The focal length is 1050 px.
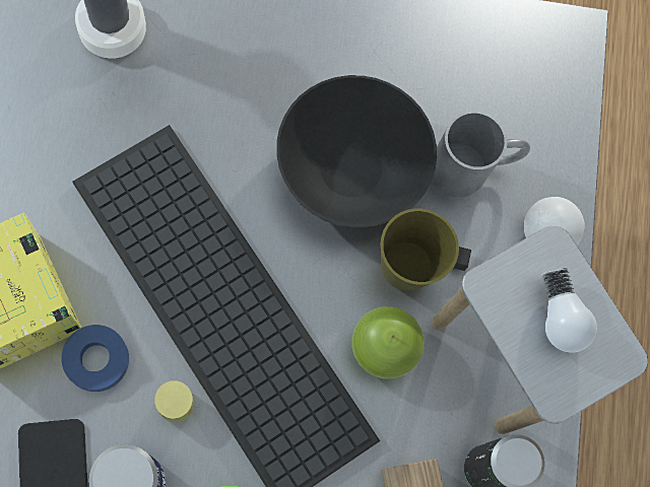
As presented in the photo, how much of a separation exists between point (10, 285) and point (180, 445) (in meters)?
0.250

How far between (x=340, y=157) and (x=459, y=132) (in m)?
0.140

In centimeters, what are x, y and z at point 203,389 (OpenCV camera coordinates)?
(-13.4, 16.0, 114.7)

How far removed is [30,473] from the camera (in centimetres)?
110.1

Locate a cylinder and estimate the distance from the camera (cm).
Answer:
(174,401), 109.9 cm

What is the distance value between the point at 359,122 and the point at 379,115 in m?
0.026

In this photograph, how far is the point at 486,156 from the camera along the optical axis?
122.2 cm

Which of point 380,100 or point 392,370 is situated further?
point 380,100

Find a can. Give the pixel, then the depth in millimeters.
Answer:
(505, 463), 1019 millimeters

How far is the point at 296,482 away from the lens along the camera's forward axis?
3.650ft

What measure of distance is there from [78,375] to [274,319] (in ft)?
0.726

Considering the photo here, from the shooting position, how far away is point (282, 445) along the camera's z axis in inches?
44.15

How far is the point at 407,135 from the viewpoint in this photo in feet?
3.985

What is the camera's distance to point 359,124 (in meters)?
1.233

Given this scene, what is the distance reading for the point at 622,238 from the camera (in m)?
1.911

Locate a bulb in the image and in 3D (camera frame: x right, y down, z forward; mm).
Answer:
[567, 314], at (222, 65, 966)

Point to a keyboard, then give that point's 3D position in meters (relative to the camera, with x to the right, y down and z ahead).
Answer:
[225,314], at (-0.110, 0.078, 1.157)

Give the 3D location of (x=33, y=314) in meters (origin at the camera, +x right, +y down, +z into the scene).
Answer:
(-0.300, 0.073, 1.066)

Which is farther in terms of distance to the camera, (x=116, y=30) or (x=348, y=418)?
(x=116, y=30)

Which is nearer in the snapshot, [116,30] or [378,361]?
[378,361]

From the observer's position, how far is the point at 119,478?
0.997 metres
